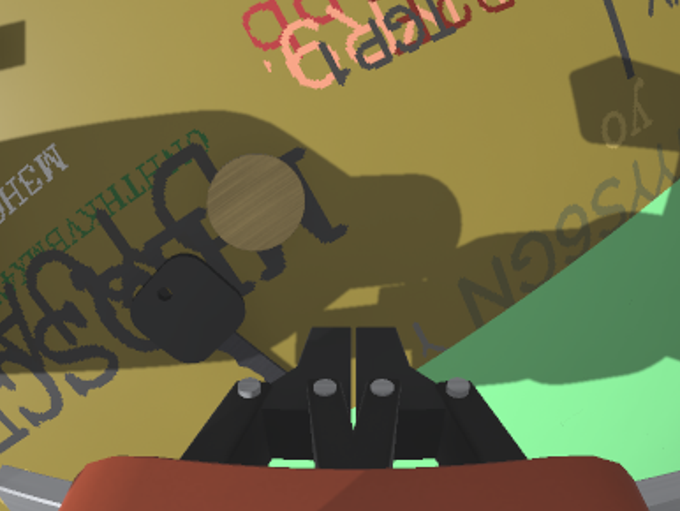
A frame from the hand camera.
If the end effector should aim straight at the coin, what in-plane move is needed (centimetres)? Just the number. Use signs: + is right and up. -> [-2.5, +3.4]
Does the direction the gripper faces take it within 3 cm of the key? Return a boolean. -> false
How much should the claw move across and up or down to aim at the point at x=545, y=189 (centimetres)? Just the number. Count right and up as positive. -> [+6.3, +3.1]
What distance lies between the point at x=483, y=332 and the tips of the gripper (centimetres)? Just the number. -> 5.9
